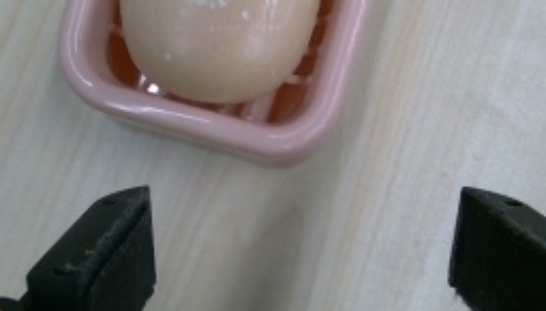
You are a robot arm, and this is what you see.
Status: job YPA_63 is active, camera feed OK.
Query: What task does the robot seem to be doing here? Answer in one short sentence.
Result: The gripper seems to be approaching or leaving a small dish on a table.
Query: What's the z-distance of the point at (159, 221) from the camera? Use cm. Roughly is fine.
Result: 16 centimetres.
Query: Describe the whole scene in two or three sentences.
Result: A pink dish with rounded corners sits on a light wood-grain surface, holding a smooth, pale beige rounded object. The dish is partly cut off by the top of the photo. Two dark gripper fingers reach in from the lower left and lower right.
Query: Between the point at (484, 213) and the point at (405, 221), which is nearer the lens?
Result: The point at (484, 213).
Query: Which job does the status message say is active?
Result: YPA_63
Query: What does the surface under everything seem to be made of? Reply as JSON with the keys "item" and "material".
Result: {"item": "tabletop", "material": "wood or wood-look laminate"}
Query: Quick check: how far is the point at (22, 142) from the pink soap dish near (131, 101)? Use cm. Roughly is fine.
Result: 6 centimetres.
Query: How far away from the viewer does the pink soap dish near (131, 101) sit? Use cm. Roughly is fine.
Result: 13 centimetres.
